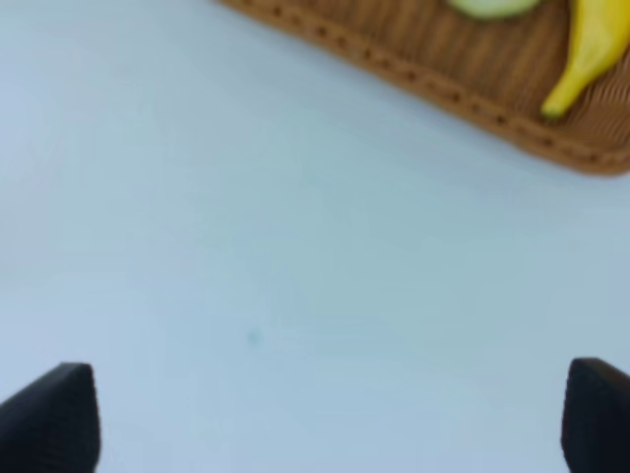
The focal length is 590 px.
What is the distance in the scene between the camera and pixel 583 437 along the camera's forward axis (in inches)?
4.39

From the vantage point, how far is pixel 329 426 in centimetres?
36.1

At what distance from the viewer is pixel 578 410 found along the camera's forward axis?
4.45 inches

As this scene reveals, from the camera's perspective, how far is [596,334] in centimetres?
36.6

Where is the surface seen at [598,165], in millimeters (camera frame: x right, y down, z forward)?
(145, -38, 305)

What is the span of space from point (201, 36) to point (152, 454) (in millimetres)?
256

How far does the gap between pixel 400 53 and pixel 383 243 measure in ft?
0.372

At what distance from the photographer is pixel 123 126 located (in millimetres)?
368

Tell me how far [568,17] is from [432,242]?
0.152 metres

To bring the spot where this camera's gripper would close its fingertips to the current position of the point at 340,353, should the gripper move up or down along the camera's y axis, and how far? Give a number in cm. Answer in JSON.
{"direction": "down", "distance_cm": 3.8}

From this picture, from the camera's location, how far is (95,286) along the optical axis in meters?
0.363

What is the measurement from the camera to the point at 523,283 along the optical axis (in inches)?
14.45

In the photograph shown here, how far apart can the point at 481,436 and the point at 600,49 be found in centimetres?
23.2

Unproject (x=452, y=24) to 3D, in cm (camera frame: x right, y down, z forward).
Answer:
(8.1, -12.6, 34.8)

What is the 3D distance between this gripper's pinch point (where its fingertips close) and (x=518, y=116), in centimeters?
23.0

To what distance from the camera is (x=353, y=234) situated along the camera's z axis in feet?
1.203

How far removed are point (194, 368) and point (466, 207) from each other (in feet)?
0.635

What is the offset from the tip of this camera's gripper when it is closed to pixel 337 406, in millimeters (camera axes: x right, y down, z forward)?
(10, 70, 242)

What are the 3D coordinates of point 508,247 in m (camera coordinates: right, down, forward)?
(0.121, 0.004, 0.368)

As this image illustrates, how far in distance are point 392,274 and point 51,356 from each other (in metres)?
0.212

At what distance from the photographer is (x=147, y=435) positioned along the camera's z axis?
0.359 metres

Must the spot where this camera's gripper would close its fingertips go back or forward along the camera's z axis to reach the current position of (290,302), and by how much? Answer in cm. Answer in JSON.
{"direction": "forward", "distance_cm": 24.4}
